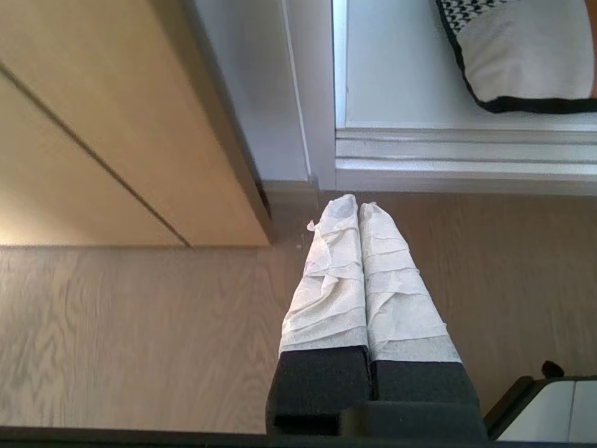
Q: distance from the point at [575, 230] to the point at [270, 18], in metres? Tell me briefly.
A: As the crow flies, the point at [575, 230] to the point at [270, 18] is 0.69 m.
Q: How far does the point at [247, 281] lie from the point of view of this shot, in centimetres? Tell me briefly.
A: The depth of the point at [247, 281] is 77 cm.
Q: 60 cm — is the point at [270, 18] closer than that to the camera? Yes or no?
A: yes
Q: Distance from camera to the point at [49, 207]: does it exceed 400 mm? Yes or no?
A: yes
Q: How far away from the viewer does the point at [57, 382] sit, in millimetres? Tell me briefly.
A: The point at [57, 382] appears at a camera distance of 740 mm.
